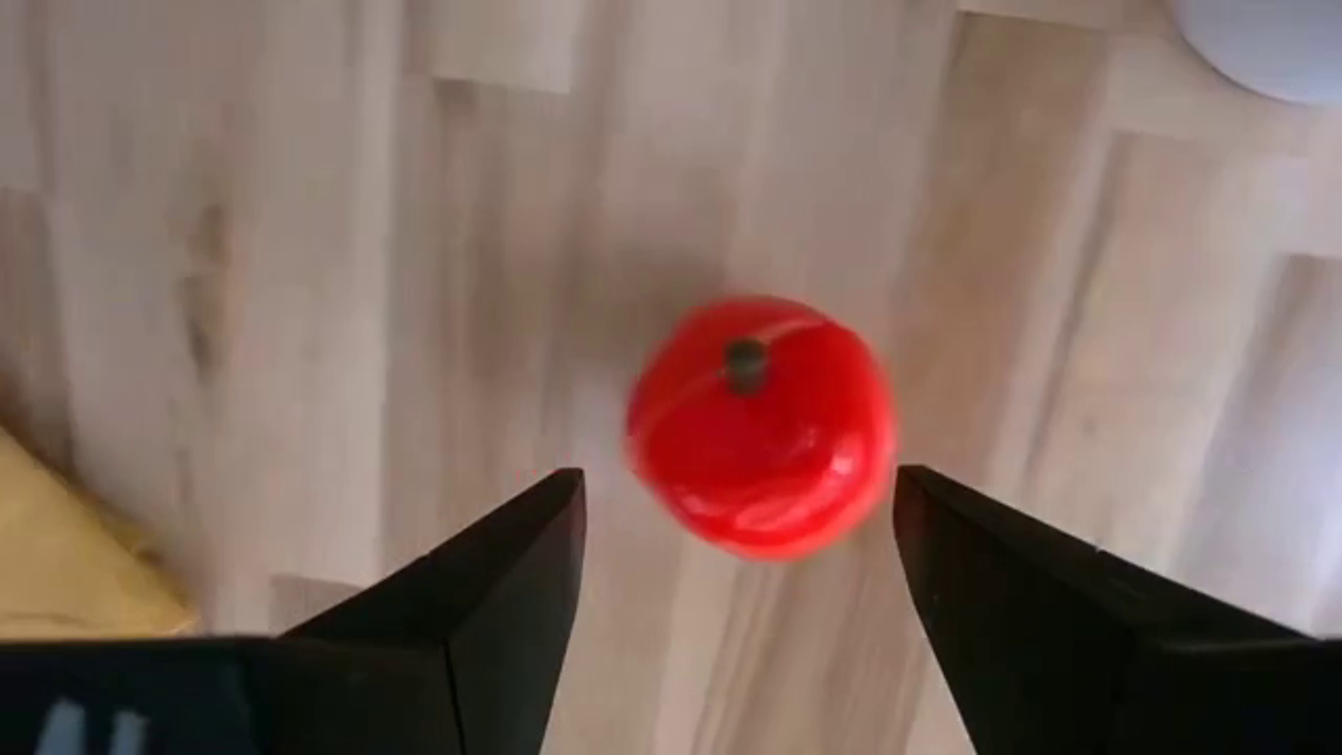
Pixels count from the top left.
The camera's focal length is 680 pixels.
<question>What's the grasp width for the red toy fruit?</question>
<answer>Probably around 0.053 metres.</answer>
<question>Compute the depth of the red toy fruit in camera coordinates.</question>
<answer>The red toy fruit sits about 0.130 metres away.</answer>
